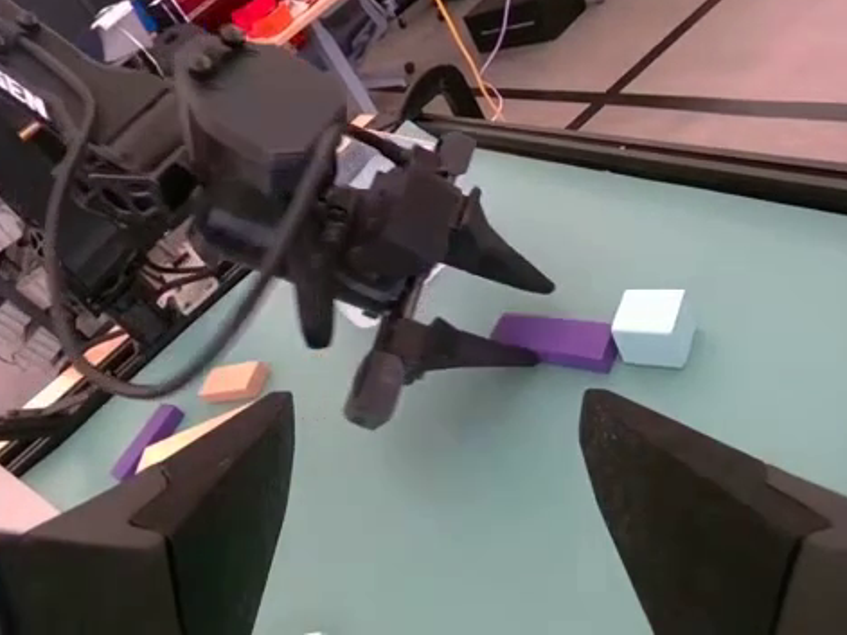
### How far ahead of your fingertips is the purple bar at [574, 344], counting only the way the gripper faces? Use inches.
8.0 inches

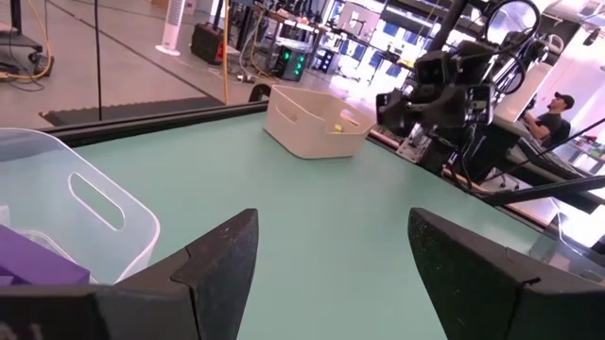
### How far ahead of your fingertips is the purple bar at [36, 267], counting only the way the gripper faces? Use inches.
2.4 inches

